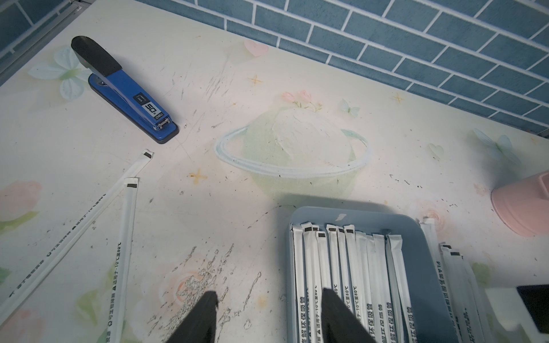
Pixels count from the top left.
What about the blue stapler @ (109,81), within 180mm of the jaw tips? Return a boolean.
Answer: False
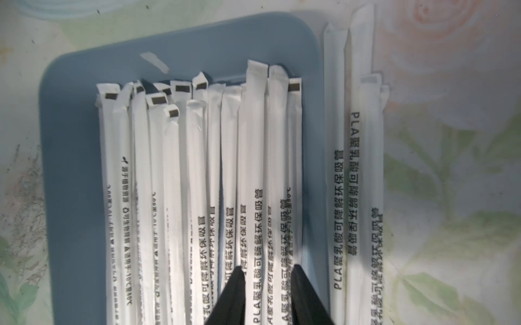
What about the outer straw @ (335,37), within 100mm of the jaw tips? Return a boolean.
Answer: False
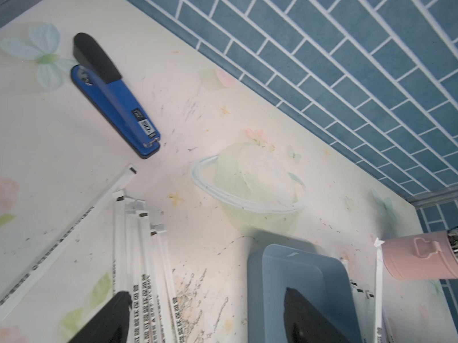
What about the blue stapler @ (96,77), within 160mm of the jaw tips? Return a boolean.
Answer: False
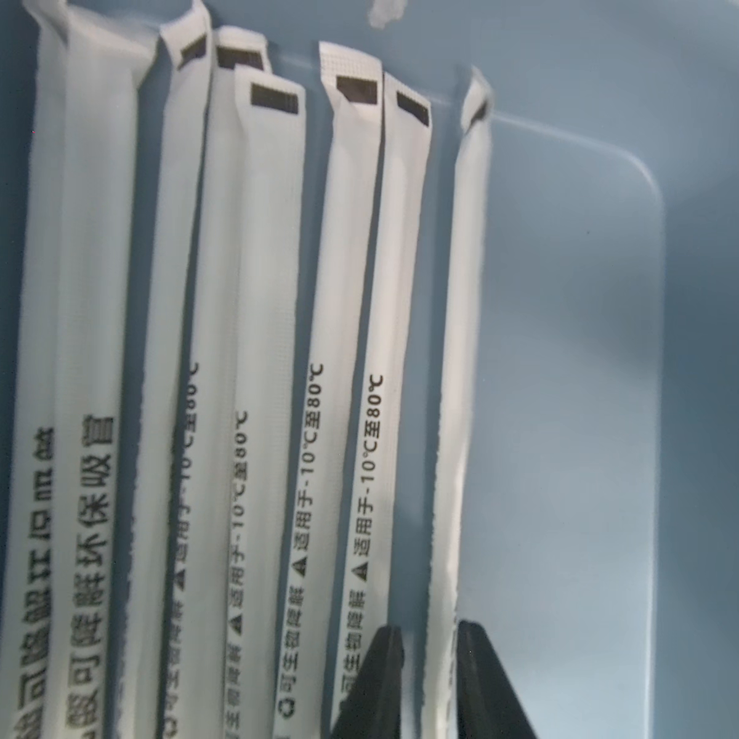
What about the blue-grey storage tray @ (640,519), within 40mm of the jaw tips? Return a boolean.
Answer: False
